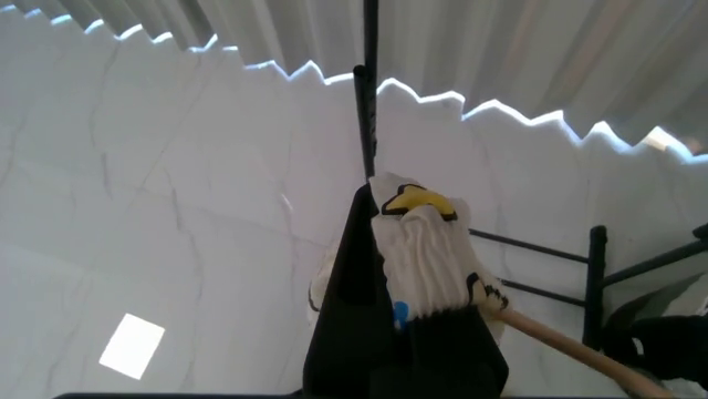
(1) From the camera, how far is the spot at pixel x=476, y=183?
Solution: 1.29 m
(2) The spot at pixel x=652, y=208 closer than 1.6 m to the lens?
Solution: yes
(3) What distance separates the spot at pixel x=22, y=272 from the camera?
Solution: 1.25 m
(4) please estimate depth for the spot at pixel x=233, y=221
Solution: 1.29 m
(5) How far away does the spot at pixel x=240, y=77 sit from the point where this was shot?
Solution: 1.56 m
(6) Tell me which of the spot at pixel x=527, y=278 and the spot at pixel x=193, y=195 is more distant from the lens.
Solution: the spot at pixel x=193, y=195
